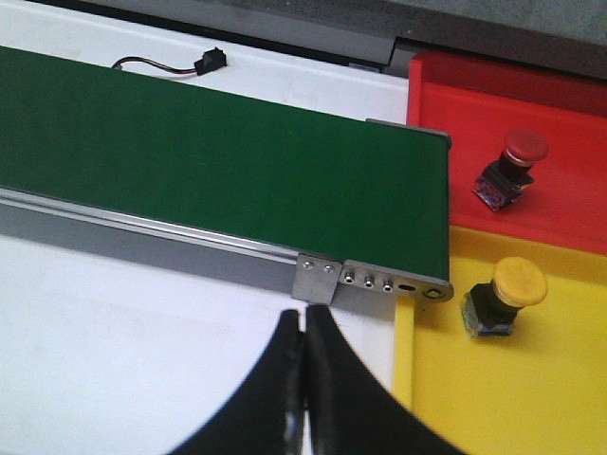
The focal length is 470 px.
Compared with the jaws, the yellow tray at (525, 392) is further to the right in the image.
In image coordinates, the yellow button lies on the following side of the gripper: right.
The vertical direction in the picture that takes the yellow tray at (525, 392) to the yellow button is up.
